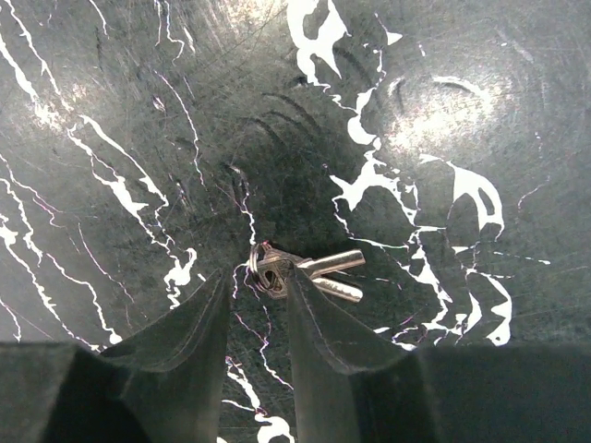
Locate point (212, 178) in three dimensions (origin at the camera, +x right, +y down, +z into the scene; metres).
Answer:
(-0.030, -0.016, 0.144)

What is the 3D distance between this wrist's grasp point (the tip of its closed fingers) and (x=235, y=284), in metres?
0.019

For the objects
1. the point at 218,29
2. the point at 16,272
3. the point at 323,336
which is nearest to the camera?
the point at 323,336

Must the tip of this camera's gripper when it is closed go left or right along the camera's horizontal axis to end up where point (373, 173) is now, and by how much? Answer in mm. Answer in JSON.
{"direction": "right", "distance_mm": 46}

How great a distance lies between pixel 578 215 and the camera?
0.137 meters

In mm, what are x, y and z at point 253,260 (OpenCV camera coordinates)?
(-17, 15, 156)

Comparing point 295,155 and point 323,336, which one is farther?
point 295,155

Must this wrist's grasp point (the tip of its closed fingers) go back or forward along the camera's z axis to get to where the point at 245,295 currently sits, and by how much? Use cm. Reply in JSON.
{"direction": "forward", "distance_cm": 1.9}

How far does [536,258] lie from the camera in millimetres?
146

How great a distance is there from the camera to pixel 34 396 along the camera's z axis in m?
0.029

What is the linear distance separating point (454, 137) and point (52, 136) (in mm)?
142

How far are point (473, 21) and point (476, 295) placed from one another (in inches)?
3.70

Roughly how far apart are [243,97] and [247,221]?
0.046 metres

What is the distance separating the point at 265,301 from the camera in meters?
0.167

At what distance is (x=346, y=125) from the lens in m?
0.131

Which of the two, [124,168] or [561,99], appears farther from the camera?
[124,168]

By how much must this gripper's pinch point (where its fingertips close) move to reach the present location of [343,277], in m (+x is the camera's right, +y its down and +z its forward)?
(0.038, 0.003, 0.010)

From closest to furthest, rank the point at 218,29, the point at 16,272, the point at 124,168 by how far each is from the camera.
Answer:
1. the point at 218,29
2. the point at 124,168
3. the point at 16,272

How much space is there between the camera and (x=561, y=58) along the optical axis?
0.385ft

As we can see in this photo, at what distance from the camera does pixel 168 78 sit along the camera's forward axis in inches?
5.11

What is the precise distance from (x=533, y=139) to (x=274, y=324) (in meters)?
0.116

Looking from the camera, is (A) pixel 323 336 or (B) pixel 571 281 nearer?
(A) pixel 323 336

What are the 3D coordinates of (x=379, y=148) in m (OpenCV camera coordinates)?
(0.027, -0.024, 0.134)

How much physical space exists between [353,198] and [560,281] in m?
0.080

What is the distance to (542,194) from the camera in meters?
0.135

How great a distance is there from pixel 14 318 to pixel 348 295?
0.548 ft

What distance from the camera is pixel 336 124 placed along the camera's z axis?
5.18 inches
